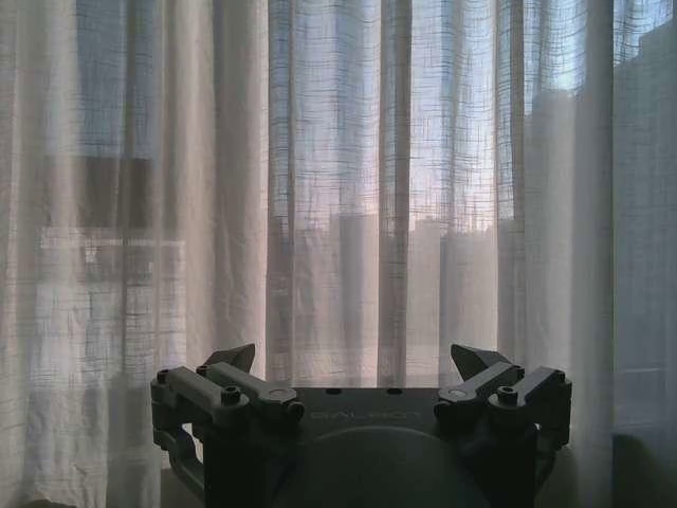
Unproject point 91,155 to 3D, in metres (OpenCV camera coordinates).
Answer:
(-0.355, -0.148, 0.597)

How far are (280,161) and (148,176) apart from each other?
0.650 feet

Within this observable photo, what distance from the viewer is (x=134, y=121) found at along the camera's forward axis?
0.604 m

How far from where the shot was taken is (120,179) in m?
0.604

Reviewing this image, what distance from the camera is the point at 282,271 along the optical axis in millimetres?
642

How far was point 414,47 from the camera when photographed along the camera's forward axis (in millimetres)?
666

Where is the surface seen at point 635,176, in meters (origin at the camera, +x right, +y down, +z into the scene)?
(0.511, -0.136, 0.694)

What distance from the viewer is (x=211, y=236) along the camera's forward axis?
637 mm

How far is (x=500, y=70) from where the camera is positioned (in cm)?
66.6

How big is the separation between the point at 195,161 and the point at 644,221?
745 mm

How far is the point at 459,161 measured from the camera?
682 mm

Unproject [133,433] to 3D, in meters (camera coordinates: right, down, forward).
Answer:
(-0.300, 0.265, 0.612)

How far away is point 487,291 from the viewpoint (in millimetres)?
684

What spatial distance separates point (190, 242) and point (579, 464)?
73.7cm

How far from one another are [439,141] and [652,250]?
40.7 centimetres

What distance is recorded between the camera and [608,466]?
0.674m

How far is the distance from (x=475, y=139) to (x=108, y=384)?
69.2 centimetres

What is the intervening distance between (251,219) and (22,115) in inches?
13.81
